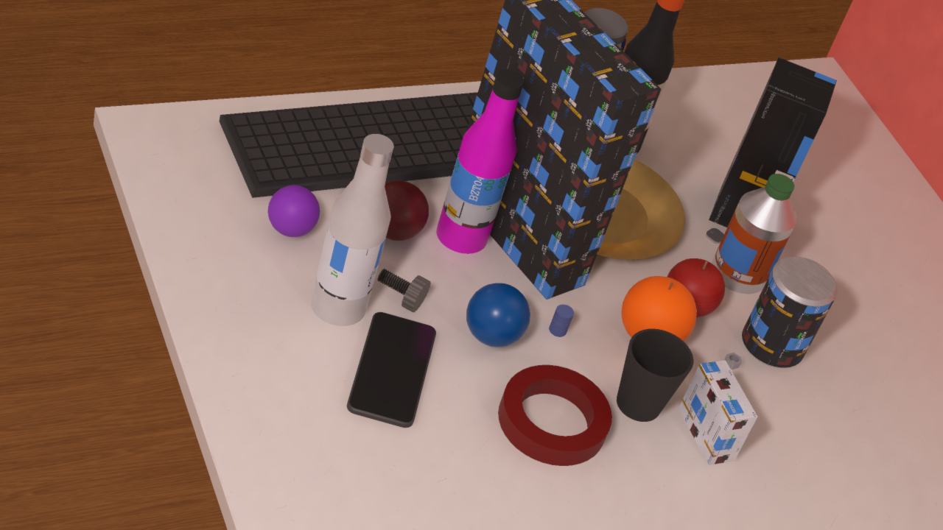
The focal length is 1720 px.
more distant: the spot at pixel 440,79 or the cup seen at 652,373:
spot at pixel 440,79
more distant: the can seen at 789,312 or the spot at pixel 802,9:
spot at pixel 802,9
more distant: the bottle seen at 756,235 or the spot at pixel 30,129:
spot at pixel 30,129
